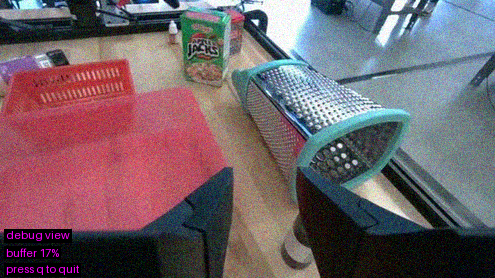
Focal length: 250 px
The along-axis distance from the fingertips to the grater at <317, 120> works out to 15.6 cm.
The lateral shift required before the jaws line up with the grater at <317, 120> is 6.3 cm right.
